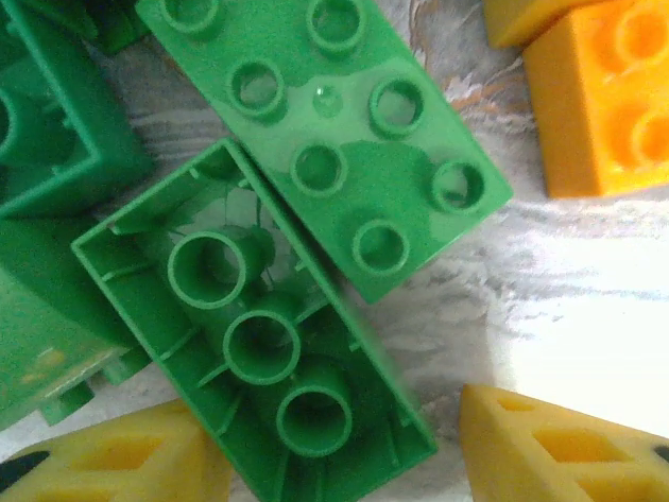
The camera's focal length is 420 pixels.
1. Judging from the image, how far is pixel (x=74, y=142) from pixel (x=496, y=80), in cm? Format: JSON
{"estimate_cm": 8.5}
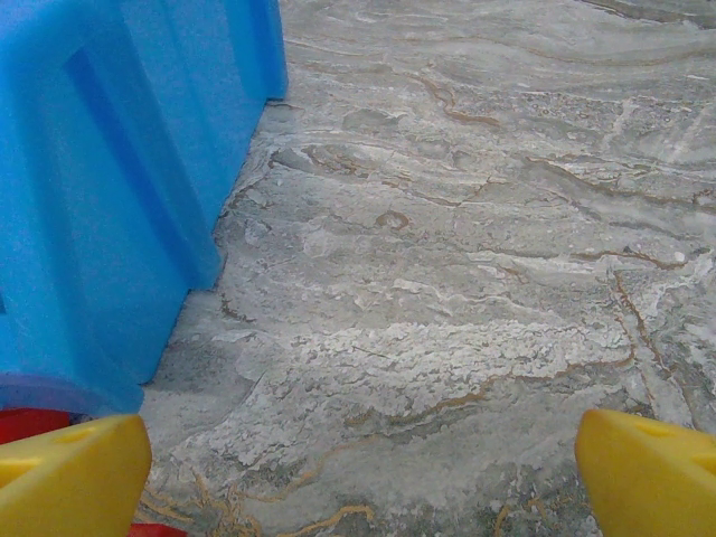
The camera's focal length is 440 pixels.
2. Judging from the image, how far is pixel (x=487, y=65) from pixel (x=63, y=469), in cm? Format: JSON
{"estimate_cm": 29.8}
